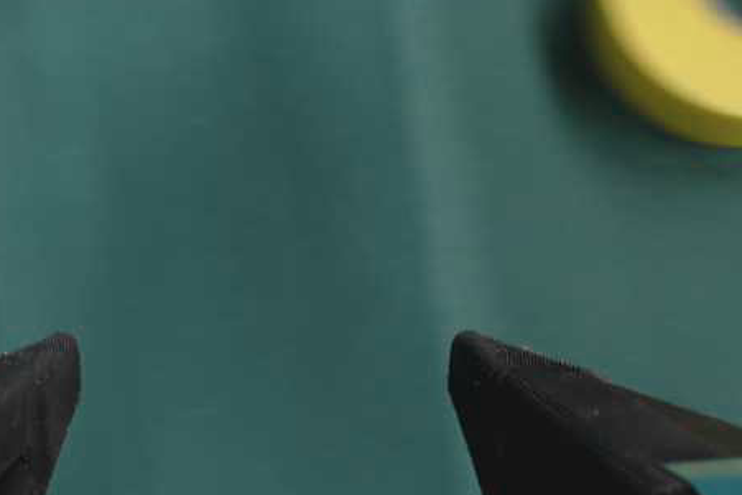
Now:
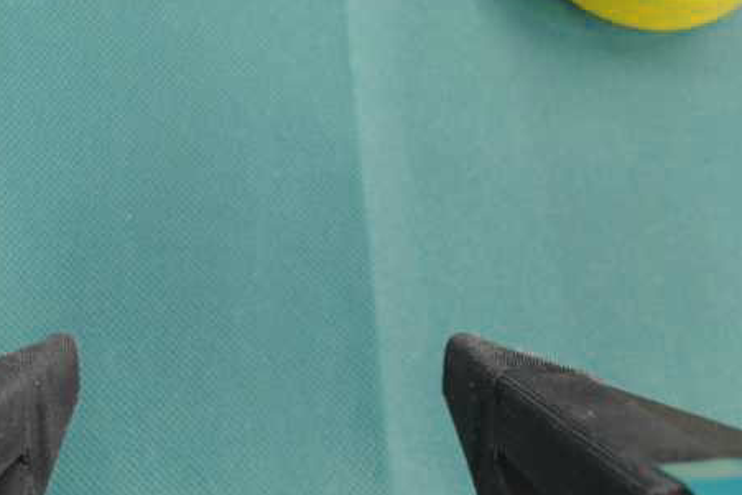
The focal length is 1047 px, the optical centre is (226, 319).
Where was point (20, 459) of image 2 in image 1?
on the gripper
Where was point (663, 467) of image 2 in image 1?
on the gripper
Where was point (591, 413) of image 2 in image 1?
on the gripper
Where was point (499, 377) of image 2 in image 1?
on the gripper
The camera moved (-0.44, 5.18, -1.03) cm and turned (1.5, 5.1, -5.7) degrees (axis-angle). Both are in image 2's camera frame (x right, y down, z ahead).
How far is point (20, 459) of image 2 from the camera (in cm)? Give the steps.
Same point in image 1: it moves with the camera, so can't triangulate
Depth ≈ 14.6 cm
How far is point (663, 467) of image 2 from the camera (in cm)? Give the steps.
Same point in image 1: it moves with the camera, so can't triangulate
Depth ≈ 9.9 cm
